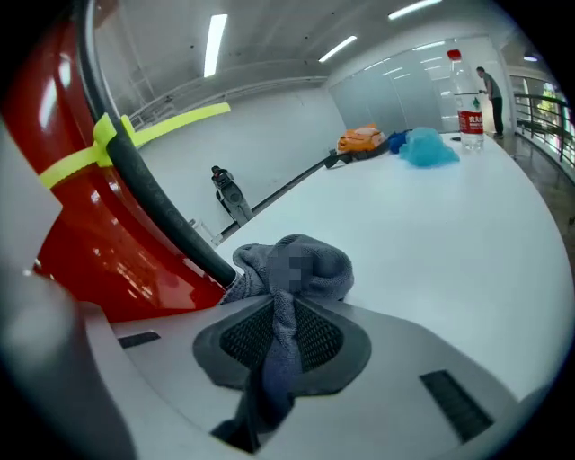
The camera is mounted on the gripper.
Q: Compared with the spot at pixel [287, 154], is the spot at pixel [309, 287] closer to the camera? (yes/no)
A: yes
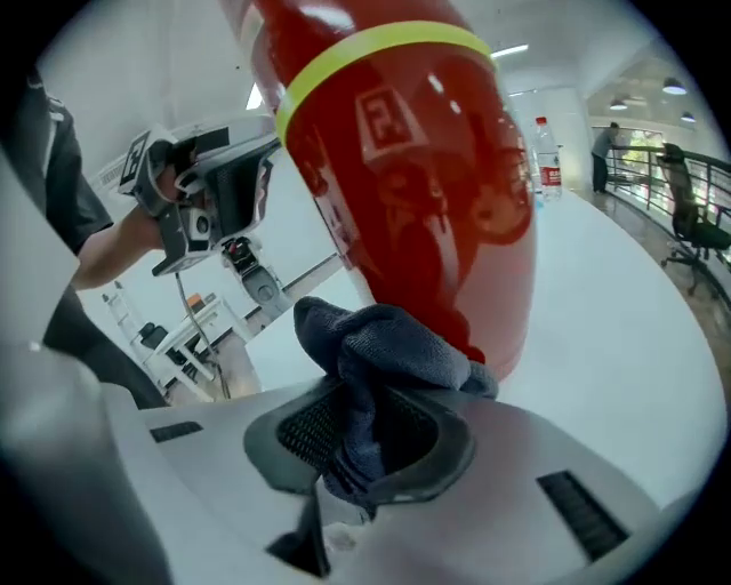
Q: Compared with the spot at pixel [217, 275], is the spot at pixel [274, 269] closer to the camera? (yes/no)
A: no
